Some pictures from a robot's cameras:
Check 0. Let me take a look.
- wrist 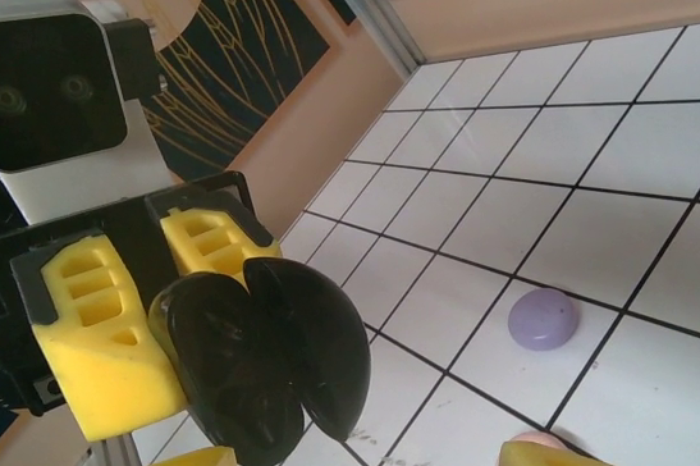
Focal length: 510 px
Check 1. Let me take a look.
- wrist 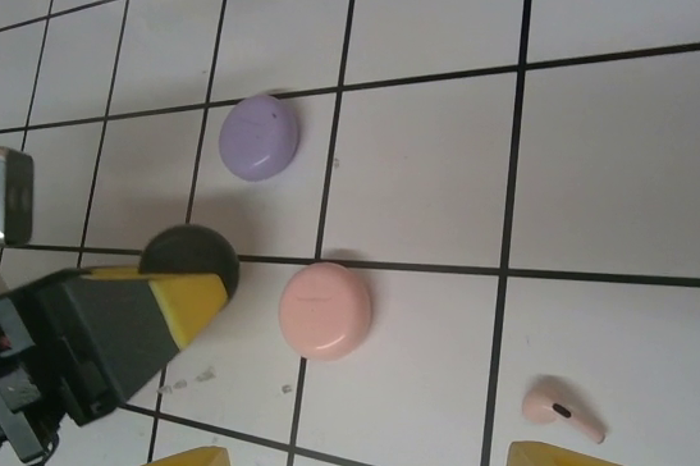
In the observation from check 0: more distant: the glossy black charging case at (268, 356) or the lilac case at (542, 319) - the lilac case
